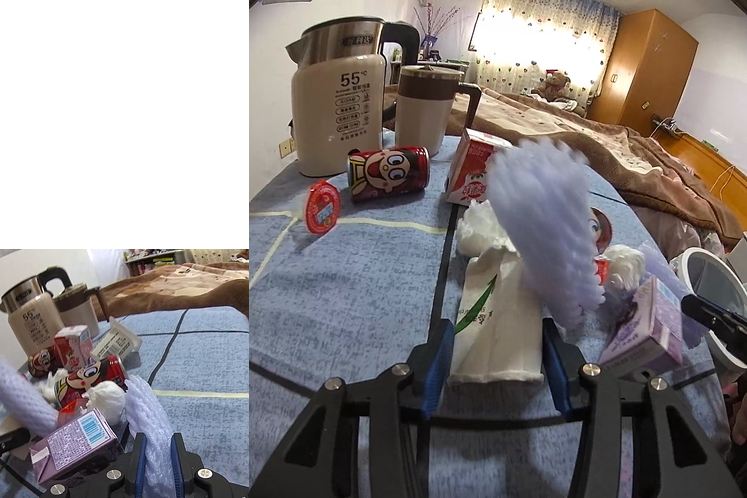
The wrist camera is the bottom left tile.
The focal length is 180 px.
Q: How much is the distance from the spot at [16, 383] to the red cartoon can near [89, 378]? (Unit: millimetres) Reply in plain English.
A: roughly 85 mm
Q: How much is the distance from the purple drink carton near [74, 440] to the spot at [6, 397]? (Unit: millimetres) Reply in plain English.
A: roughly 105 mm
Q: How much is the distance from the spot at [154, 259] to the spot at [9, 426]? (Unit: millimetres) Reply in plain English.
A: roughly 2553 mm
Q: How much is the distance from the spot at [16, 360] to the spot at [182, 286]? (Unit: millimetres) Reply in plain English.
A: roughly 1222 mm
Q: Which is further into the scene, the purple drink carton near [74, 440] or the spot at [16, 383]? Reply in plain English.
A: The spot at [16, 383] is further.
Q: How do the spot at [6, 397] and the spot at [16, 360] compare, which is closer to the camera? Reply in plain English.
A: It's the spot at [6, 397].
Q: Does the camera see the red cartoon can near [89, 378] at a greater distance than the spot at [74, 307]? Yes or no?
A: no
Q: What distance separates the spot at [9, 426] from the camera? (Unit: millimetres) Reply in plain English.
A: Around 179 mm.
